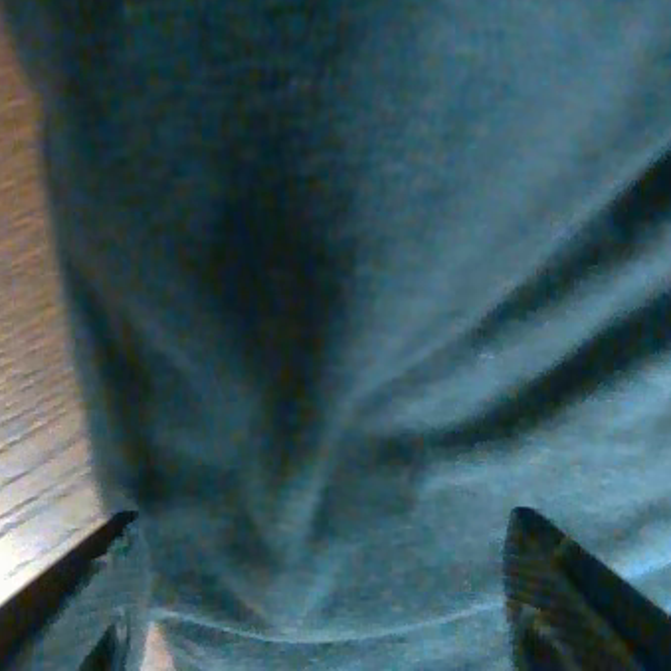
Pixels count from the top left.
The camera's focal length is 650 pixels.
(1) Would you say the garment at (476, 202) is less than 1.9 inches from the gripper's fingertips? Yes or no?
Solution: No
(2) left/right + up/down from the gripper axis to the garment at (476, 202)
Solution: Right by 1.2 inches, up by 1.3 inches
